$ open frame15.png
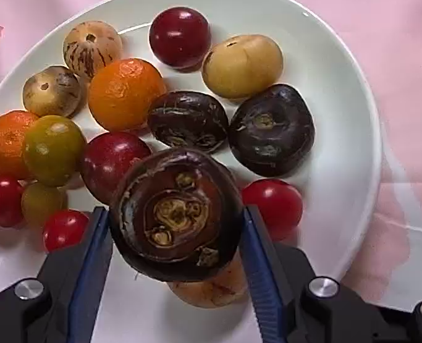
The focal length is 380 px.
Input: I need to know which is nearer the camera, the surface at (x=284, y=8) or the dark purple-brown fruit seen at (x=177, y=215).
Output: the dark purple-brown fruit seen at (x=177, y=215)
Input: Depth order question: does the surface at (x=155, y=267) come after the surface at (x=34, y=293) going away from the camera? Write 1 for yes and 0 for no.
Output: 1
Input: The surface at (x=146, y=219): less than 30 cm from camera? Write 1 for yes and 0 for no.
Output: 1
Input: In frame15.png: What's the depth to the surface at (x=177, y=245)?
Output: 11.0 cm
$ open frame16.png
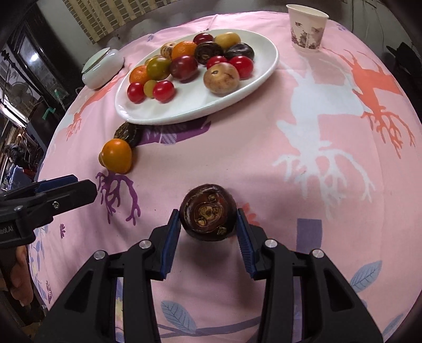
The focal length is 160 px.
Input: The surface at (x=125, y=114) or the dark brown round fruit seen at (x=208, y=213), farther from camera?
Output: the surface at (x=125, y=114)
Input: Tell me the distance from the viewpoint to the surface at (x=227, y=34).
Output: 18.5 cm
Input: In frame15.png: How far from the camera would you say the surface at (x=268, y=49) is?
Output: 19.4 cm
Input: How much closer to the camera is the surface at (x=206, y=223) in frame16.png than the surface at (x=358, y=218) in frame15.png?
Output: 5.0 cm
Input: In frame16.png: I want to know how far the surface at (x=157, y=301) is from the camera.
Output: 11.6 cm
